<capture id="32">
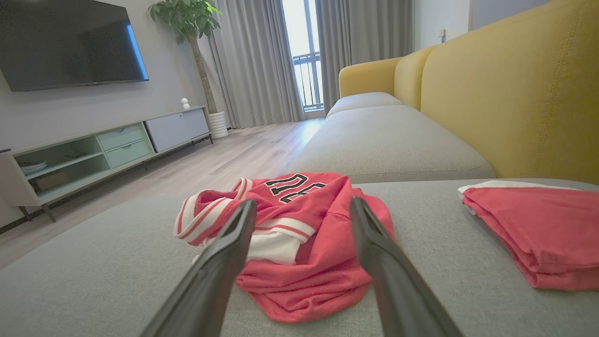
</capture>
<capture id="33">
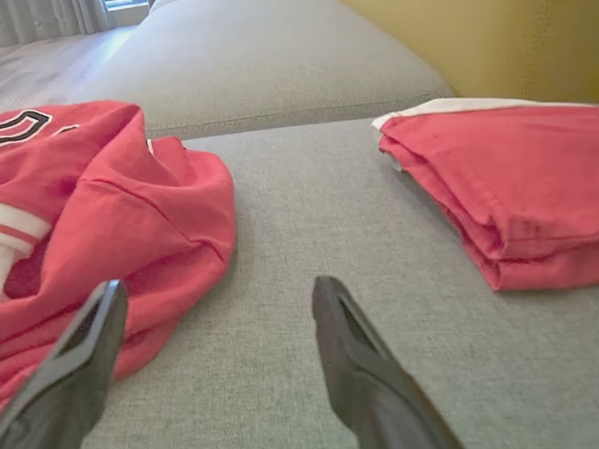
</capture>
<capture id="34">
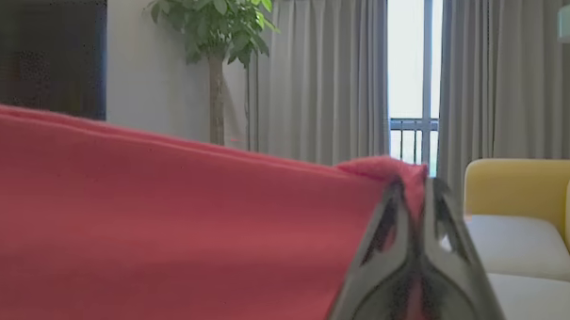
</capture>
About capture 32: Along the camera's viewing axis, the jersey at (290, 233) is 0.23 meters out.
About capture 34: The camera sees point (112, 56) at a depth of 3.14 meters.
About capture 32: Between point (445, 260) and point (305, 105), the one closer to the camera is point (445, 260).
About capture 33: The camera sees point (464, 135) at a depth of 0.27 meters.
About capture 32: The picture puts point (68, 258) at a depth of 0.36 meters.
